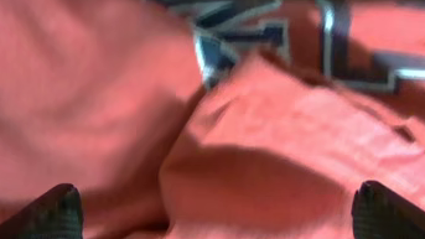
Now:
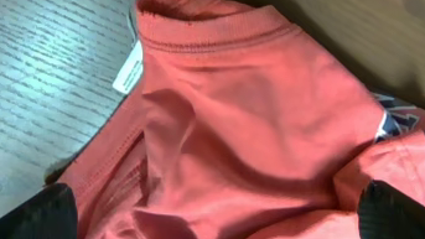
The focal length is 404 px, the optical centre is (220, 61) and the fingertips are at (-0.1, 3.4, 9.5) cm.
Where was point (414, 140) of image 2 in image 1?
[252, 74]
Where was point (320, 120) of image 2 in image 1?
[84, 88]
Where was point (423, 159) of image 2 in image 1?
[290, 97]
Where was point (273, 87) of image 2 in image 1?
out of view
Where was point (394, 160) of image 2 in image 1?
[250, 112]
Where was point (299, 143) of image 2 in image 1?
[58, 137]
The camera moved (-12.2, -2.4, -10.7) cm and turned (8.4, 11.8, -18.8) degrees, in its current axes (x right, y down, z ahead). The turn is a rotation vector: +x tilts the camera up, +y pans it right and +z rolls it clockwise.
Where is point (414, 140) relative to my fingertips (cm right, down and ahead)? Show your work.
Same point in image 1: (252, 74)
Lens distortion: small
Without the rotation = (252, 74) rotated by (-8.4, -11.8, 18.8) degrees = (154, 130)
Parallax in x = 154 − 414 = -260 px
Pixels from centre = 154 − 220 = -66 px
Depth = (focal length × move right − pixels from centre × move ahead) ÷ parallax = (404 × (-12.2) − (-66) × (-10.7)) ÷ (-260) = (-4928.8 − 706.2) ÷ (-260) = -5635 ÷ (-260) = 21.7 cm
Right of the camera = (x − centre x) × depth ÷ focal length = (414 − 220) × 21.7 ÷ 404 = 10.4 cm
Down from the camera = (y − centre y) × depth ÷ focal length = (140 − 61) × 21.7 ÷ 404 = 4.2 cm
From the fingertips = (right, down, depth) − fingertips = (10.4, 4.2, 21.7) − (-0.1, 3.4, 9.5) = (10.5, 0.8, 12.2) cm
Would closing now pinch that exact spot? no
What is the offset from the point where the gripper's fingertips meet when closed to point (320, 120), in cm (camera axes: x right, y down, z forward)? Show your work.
Same point in image 1: (84, 88)
Lens distortion: small
Without the rotation = (84, 88) rotated by (-8.4, -11.8, 18.8) degrees = (-30, 88)
Parallax in x = -30 − 320 = -350 px
Pixels from centre = -30 − 220 = -250 px
Depth = (focal length × move right − pixels from centre × move ahead) ÷ parallax = (404 × (-12.2) − (-250) × (-10.7)) ÷ (-350) = (-4928.8 − 2675) ÷ (-350) = -7603.8 ÷ (-350) = 21.7 cm
Right of the camera = (x − centre x) × depth ÷ focal length = (320 − 220) × 21.7 ÷ 404 = 5.4 cm
Down from the camera = (y − centre y) × depth ÷ focal length = (120 − 61) × 21.7 ÷ 404 = 3.2 cm
From the fingertips = (right, down, depth) − fingertips = (5.4, 3.2, 21.7) − (-0.1, 3.4, 9.5) = (5.5, -0.2, 12.2) cm
Would closing now pinch that exact spot? no
